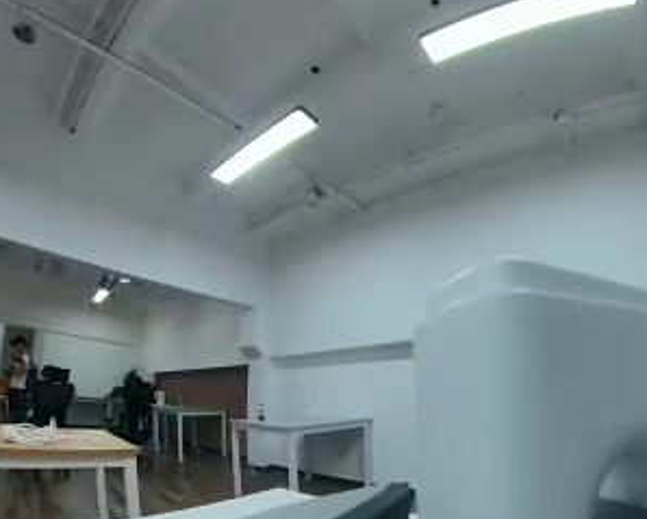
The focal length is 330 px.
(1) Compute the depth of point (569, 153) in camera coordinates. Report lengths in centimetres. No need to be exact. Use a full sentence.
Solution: Point (569, 153) sits 207 cm from the camera.
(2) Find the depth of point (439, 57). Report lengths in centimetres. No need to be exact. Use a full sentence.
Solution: Point (439, 57) lies at roughly 160 cm from the camera.
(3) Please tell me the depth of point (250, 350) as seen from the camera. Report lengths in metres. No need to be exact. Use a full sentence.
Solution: The distance between the lens and point (250, 350) is 3.89 m.
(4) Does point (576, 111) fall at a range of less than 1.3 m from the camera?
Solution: No.
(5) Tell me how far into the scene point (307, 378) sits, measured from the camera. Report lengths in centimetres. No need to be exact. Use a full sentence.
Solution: Looking through the camera, point (307, 378) is about 339 cm away.
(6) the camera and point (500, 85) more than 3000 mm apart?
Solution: No.
